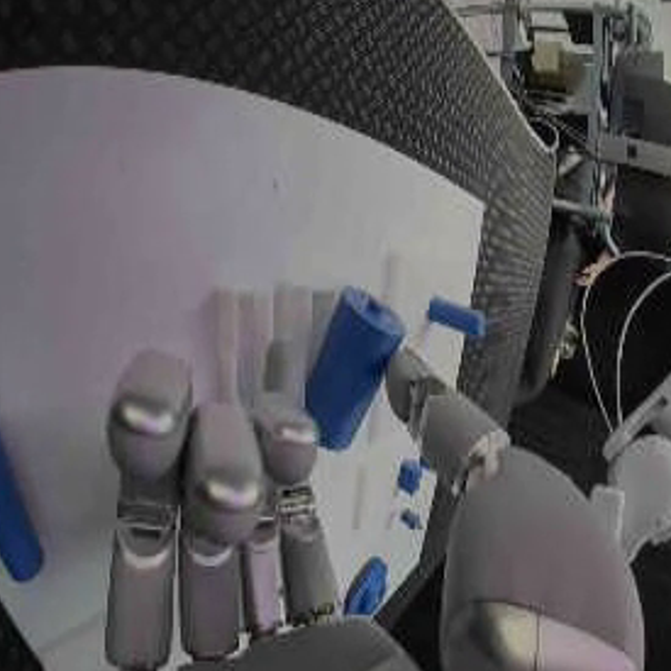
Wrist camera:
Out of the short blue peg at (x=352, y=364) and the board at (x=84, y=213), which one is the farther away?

The short blue peg is further away.

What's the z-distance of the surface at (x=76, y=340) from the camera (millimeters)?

It's about 90 mm away.

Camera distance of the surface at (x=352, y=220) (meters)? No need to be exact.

0.17 m.

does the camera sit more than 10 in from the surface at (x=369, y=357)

No

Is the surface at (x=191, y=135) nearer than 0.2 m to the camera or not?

Yes

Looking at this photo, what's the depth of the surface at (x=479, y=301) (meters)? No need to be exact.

0.35 m.

